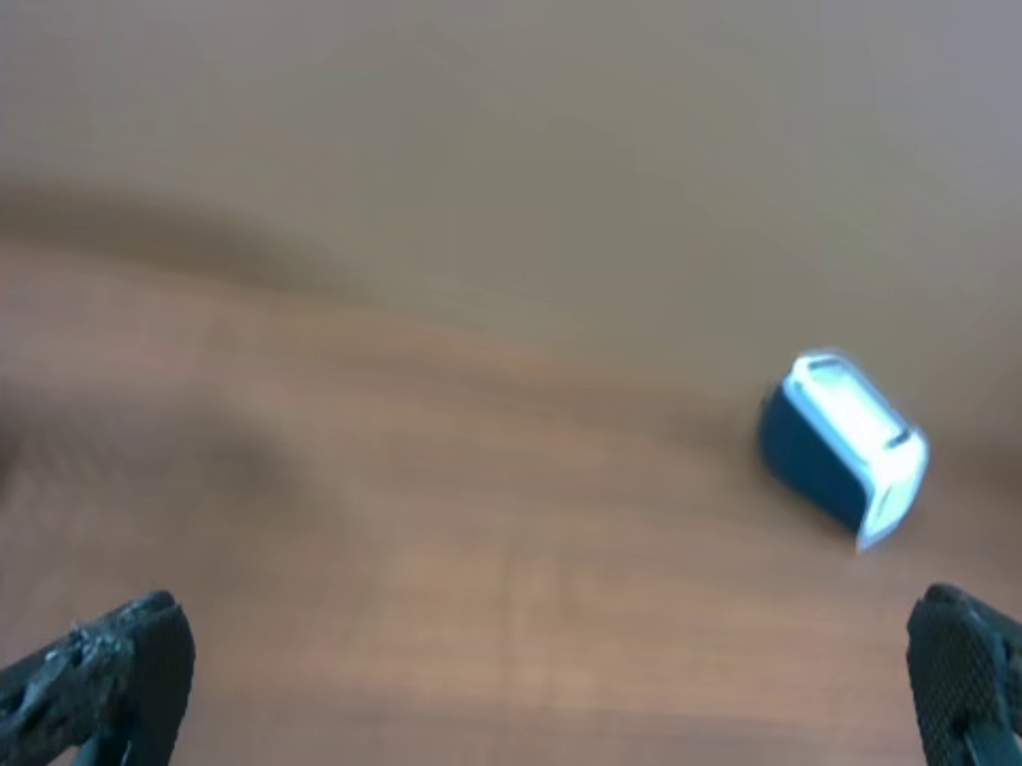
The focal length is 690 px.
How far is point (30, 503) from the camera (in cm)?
31.8
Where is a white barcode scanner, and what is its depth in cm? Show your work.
Pixel: (844, 450)
Opposite edges: (779, 388), (910, 501)
Size in pixels = √((910 - 779)² + (501 - 388)²) = 173 px
Actual size ≈ 12.5 cm
Depth = focal length × actual size / size in pixels = 690 × 12.5 / 173 = 49.9 cm
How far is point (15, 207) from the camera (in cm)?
54.2
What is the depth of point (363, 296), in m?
0.609
